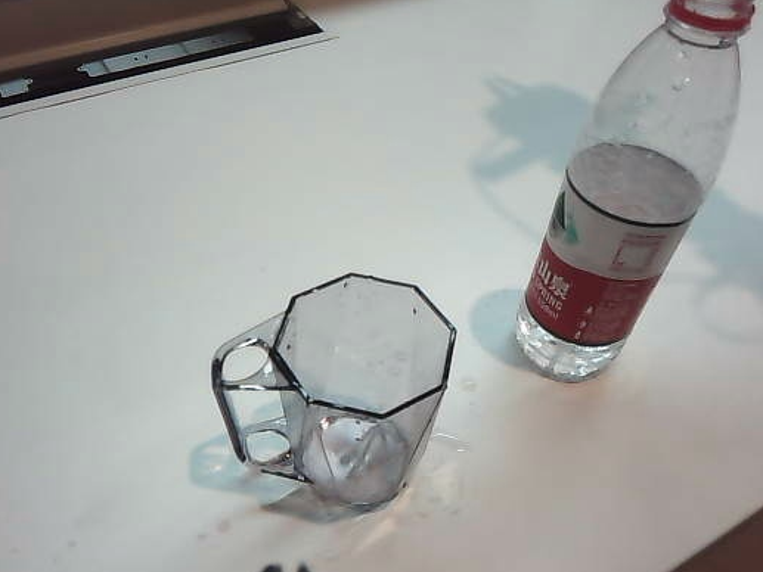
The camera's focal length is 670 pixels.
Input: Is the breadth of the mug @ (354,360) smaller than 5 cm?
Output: Nope
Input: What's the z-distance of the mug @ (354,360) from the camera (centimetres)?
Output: Approx. 35.0 cm
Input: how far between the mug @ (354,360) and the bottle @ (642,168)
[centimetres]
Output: Approx. 16.4 cm
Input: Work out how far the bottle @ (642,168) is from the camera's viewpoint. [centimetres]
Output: Approx. 30.3 cm
